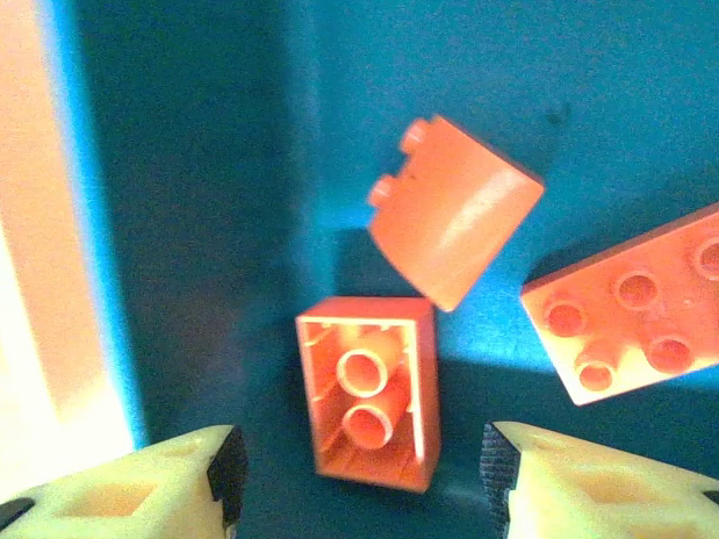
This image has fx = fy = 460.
Question: distance from camera to the upside-down orange brick @ column 373, row 389 (millimetres)?
Answer: 120 millimeters.

Question: How much more remote from the camera is the spot at column 362, row 481 than the spot at column 641, row 378 (millimetres)?
Answer: 20 millimeters.

Question: Find the depth of the spot at column 322, row 139. Use millimetres.
Answer: 129 millimeters.

Question: Let me know the depth of the spot at column 588, row 367. Use millimetres.
Answer: 111 millimeters.

Question: Which is further into the scene, the spot at column 178, row 169 or the spot at column 282, row 447?
Answer: The spot at column 282, row 447.

Question: From the camera, how far is the spot at column 243, row 124 (millimetres)?
Answer: 112 millimeters.

